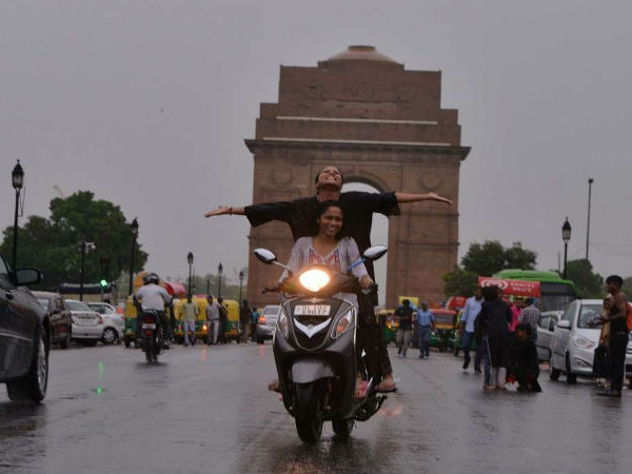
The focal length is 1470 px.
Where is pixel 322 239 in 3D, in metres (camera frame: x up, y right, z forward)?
(-0.02, 0.05, 9.98)

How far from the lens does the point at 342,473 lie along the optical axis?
7.73 metres

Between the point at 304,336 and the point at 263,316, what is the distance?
43734 mm

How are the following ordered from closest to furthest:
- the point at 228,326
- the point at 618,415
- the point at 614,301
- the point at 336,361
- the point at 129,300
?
the point at 336,361, the point at 618,415, the point at 614,301, the point at 129,300, the point at 228,326

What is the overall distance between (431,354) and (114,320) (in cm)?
996

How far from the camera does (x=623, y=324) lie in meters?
20.2

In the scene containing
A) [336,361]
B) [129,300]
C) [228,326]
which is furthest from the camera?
[228,326]

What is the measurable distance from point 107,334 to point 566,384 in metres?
24.9

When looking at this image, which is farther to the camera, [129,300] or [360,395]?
[129,300]

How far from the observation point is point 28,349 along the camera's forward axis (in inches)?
475

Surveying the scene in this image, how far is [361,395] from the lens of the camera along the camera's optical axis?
9488 mm

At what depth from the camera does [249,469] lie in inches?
306

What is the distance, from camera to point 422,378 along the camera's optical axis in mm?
22284

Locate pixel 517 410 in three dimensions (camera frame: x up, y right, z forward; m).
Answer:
(-1.69, 1.97, 14.39)

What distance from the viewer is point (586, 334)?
77.8 ft

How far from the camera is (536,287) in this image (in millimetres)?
55624

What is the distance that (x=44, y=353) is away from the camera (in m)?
12.8

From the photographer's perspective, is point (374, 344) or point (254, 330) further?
point (254, 330)

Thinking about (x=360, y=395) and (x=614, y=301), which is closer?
(x=360, y=395)

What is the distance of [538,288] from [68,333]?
964 inches

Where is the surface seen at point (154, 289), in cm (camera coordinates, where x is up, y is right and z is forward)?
(-90, -279, 2536)

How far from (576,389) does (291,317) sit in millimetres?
12703

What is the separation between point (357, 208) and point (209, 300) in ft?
119
